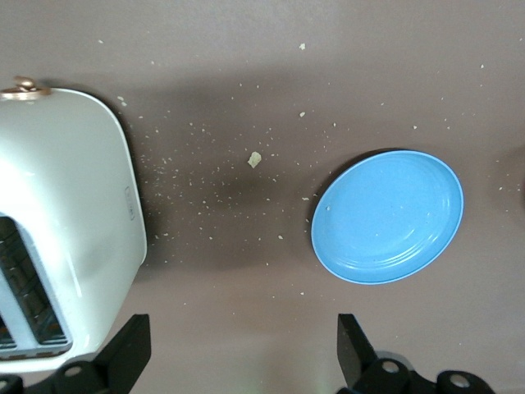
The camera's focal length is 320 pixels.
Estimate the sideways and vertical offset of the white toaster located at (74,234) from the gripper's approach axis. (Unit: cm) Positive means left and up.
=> (13.3, 3.0)
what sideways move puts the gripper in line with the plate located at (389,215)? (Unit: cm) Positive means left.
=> -17.5
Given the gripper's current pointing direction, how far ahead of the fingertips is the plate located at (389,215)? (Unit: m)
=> 0.261
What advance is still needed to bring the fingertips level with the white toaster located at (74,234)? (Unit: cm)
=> 7.6
